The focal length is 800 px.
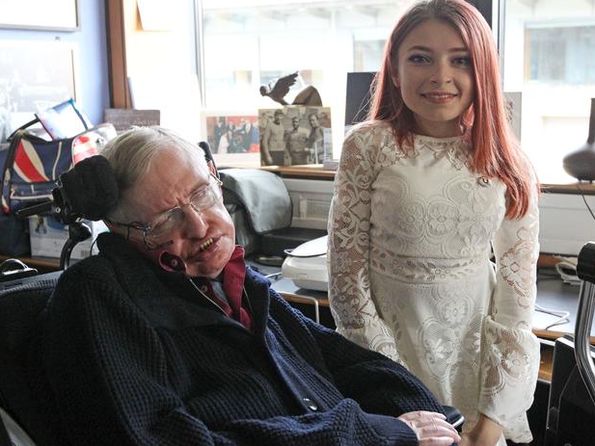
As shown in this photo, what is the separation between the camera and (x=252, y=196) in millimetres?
2871

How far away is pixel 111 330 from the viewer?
48.6 inches

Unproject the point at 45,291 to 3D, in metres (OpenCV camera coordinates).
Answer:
(-0.44, 0.12, 1.39)

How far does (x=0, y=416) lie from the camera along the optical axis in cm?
129

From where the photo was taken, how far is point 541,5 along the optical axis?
2825mm

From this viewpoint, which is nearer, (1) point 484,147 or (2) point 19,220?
(1) point 484,147

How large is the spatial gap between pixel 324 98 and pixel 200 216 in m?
2.07

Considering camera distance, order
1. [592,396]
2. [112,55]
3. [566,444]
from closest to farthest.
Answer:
[592,396] → [566,444] → [112,55]

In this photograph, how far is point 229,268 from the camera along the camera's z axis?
4.89 feet

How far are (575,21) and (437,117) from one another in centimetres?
142

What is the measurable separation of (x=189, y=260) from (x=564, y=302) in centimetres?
122

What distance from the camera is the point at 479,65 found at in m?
1.59

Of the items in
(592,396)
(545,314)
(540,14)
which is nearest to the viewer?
(592,396)

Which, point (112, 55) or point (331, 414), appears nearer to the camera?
point (331, 414)

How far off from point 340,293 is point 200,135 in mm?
2016

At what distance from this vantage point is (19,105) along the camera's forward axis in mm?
3106

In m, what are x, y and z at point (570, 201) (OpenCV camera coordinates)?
(0.85, -0.07, 2.49)

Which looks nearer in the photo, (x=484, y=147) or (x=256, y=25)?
(x=484, y=147)

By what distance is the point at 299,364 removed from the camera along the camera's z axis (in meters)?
1.50

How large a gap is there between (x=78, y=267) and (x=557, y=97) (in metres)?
2.05

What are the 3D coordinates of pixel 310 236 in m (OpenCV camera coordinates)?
(0.04, 0.05, 2.86)

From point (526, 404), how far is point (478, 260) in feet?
1.03

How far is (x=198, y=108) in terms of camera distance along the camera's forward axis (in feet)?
11.8
